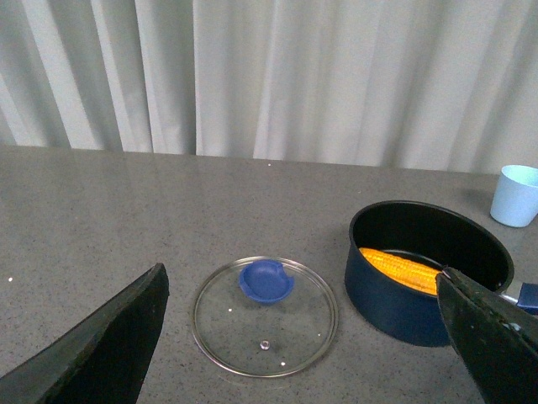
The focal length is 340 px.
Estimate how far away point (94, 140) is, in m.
0.751
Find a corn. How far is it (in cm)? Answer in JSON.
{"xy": [408, 273], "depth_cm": 38.6}
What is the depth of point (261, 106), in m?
0.666
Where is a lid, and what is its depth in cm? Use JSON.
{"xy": [255, 338], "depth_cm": 35.8}
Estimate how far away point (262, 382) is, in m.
0.317
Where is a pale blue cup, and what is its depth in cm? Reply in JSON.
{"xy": [514, 206], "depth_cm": 52.9}
